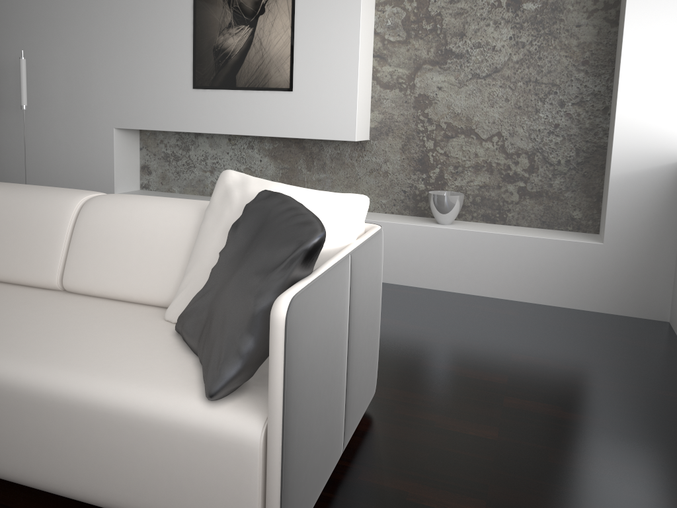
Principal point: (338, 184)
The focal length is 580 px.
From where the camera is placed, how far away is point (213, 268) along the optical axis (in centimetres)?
173

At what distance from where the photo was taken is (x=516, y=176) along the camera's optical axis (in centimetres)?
357

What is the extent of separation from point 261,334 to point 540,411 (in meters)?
1.28

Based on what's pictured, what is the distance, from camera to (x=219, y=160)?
14.1ft

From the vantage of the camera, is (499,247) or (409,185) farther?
(409,185)

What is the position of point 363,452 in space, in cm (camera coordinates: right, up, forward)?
(8, -83, 181)

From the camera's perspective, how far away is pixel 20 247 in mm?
2156

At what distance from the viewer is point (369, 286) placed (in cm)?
184

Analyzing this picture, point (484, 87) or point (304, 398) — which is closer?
point (304, 398)

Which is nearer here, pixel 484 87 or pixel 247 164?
pixel 484 87

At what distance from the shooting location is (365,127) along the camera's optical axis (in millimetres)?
3768

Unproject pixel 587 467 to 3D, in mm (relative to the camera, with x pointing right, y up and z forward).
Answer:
(759, -865, 1775)

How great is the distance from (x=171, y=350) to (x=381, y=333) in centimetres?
140

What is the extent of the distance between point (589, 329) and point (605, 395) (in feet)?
2.49

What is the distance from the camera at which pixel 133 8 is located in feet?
13.4

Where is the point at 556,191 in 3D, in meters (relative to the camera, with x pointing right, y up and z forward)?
(1.31, -0.04, 3.50)

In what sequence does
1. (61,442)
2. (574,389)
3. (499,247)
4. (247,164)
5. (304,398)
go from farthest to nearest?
(247,164) → (499,247) → (574,389) → (61,442) → (304,398)

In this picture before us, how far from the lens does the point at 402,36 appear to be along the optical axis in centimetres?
372

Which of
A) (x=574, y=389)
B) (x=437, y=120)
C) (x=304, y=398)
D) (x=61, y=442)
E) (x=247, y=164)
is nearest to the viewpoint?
(x=304, y=398)

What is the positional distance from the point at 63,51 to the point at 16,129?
772 millimetres

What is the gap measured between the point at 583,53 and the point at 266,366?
2.74 meters

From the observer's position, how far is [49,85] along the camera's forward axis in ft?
14.4

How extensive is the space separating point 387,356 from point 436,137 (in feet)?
5.34
